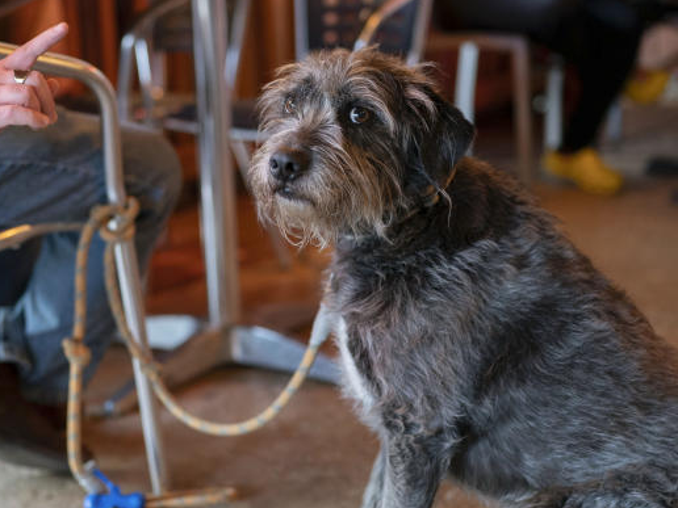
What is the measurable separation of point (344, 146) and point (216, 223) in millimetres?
1383

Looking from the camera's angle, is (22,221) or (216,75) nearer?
(22,221)

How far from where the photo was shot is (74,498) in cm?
248

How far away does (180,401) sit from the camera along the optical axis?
3.04 m

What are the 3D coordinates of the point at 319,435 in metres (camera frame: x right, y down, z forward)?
(-0.05, 0.43, 2.80)

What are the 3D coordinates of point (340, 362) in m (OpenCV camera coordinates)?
(0.00, 0.18, 1.98)

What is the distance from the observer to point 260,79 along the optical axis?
5.60 metres

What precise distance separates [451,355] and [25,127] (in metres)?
0.93

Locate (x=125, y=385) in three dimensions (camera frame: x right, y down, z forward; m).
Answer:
(-0.56, 0.35, 3.07)

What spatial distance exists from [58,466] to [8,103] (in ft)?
3.42

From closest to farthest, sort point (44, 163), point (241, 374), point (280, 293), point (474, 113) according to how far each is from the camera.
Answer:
point (44, 163) → point (241, 374) → point (280, 293) → point (474, 113)

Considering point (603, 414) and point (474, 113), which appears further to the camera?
point (474, 113)

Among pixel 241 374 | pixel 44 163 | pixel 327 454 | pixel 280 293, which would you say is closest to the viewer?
pixel 44 163

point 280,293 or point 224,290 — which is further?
point 280,293

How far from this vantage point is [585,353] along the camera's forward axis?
1.85 meters

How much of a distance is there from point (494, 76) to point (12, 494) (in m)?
5.03

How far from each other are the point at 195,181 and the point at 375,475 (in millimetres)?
3406

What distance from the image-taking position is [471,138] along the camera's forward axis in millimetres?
1771

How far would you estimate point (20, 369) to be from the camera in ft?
8.37

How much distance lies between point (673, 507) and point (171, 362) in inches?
65.1

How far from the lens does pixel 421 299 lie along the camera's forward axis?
1850mm

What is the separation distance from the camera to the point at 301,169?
178 centimetres

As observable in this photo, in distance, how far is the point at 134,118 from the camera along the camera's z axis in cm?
370
